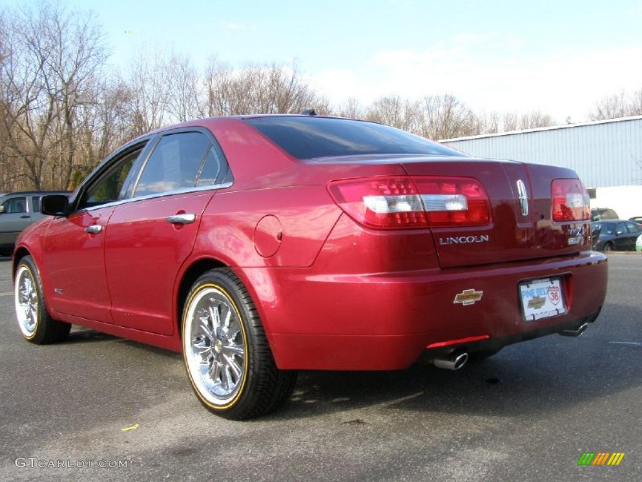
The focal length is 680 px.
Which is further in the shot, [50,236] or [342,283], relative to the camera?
[50,236]

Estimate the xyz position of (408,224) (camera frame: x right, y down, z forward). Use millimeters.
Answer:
(370, -68, 2859)

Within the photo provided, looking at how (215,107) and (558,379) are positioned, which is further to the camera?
(215,107)

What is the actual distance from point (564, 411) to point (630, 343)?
71.8 inches

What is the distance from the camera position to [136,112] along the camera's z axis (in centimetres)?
3575

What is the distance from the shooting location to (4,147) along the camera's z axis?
31.6 metres

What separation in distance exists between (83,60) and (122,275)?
32.1m

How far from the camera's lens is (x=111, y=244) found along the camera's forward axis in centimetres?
427

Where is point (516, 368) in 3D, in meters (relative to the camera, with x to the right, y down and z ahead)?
(1.23, 0.80, 4.24)

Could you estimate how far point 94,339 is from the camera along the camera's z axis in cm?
568

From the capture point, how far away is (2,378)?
439 cm

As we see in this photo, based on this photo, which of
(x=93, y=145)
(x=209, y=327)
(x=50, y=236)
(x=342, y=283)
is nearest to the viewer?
(x=342, y=283)

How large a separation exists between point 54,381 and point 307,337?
6.98 ft

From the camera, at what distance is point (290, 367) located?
3.09 metres

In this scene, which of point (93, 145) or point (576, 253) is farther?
point (93, 145)

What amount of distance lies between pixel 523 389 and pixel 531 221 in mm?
1038

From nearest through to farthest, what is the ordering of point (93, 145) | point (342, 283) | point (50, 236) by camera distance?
point (342, 283) < point (50, 236) < point (93, 145)

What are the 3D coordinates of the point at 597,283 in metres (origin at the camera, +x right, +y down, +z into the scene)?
(1.49, 0.23, 3.63)

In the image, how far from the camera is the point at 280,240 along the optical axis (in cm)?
308

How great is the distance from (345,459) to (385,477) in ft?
0.83

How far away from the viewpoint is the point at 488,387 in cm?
381

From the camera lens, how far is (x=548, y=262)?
336 centimetres

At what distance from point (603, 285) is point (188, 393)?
7.95 ft
